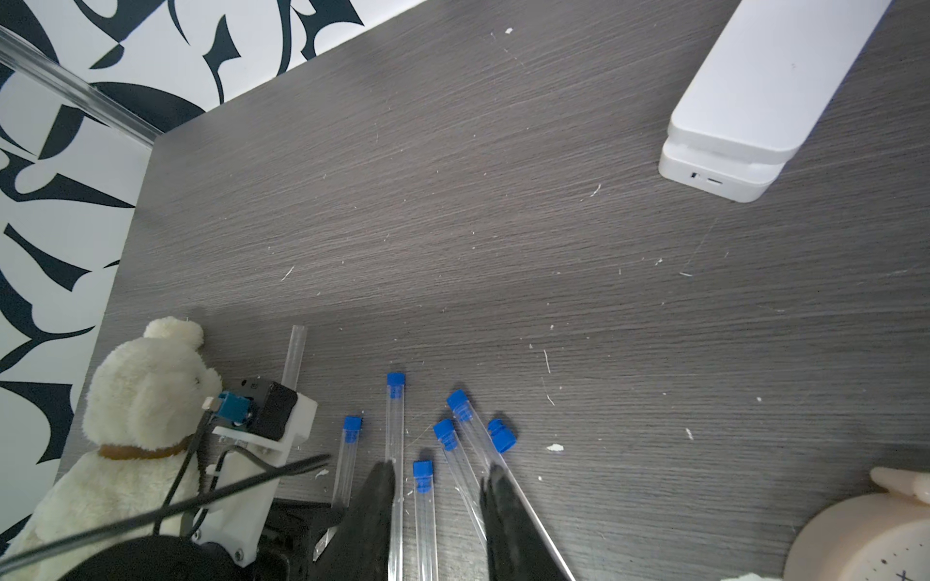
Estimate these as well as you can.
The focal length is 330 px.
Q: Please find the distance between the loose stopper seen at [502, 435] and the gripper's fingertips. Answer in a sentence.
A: The gap from the gripper tips to the loose stopper seen at [502, 435] is around 15.5cm.
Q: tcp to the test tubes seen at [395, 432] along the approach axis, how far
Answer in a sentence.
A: To be level with the test tubes seen at [395, 432], the gripper must still advance 14.0cm.
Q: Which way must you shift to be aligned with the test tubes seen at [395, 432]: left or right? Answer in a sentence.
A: The lateral correction needed for the test tubes seen at [395, 432] is to the left.
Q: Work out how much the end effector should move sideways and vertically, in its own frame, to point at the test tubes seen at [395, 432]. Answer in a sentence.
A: The sideways and vertical offset from the gripper's axis to the test tubes seen at [395, 432] is 4.8cm left and 14.0cm down.
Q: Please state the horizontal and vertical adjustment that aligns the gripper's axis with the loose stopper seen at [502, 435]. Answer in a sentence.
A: The sideways and vertical offset from the gripper's axis to the loose stopper seen at [502, 435] is 3.8cm right and 10.5cm down.
